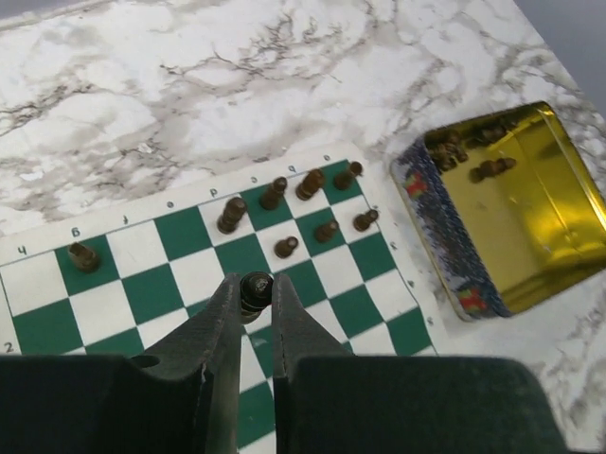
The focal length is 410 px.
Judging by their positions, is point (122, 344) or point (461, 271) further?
point (461, 271)

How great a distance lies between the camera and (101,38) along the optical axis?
352 mm

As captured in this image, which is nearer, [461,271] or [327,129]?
[461,271]

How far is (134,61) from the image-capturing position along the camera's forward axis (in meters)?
0.356

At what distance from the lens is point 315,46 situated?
0.424 meters

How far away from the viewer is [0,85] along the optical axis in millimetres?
313

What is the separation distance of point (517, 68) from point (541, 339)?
0.320 metres

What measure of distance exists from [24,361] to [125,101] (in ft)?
1.164

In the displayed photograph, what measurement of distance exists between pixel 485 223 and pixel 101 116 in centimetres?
36.9

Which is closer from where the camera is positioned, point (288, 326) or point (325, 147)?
point (288, 326)

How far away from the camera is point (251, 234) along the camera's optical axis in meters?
0.340

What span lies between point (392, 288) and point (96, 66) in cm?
32.2

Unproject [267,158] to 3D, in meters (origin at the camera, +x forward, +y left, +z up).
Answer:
(0.368, 0.032, 0.061)

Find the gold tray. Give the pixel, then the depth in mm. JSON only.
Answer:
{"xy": [555, 236], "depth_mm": 437}

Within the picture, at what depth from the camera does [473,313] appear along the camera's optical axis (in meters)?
0.361

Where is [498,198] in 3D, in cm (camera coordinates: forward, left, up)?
(43.4, -20.1, 3.0)

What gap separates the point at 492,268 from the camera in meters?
0.404

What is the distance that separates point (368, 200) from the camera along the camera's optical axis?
15.21 inches
